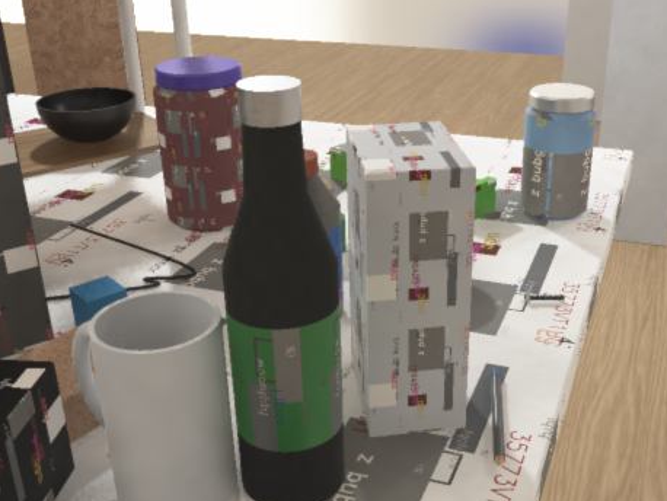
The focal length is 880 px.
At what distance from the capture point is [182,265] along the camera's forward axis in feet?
2.55

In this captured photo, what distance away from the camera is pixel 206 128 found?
2.627 feet

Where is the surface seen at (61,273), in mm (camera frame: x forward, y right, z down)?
(775, -235, 20)

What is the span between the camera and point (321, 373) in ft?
1.50

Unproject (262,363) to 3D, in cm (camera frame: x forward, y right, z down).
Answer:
(44.8, -3.6, 5.7)

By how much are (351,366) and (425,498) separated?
0.485 ft

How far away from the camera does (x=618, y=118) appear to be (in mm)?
2465

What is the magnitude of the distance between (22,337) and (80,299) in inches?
1.91

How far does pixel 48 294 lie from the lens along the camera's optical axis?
0.74m

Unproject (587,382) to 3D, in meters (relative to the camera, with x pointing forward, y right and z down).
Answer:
(1.923, 0.563, 0.292)

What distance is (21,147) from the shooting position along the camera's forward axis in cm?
108.7

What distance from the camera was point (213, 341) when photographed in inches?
17.86

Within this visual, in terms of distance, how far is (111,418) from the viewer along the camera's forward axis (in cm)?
46.0

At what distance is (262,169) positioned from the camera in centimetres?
42.0
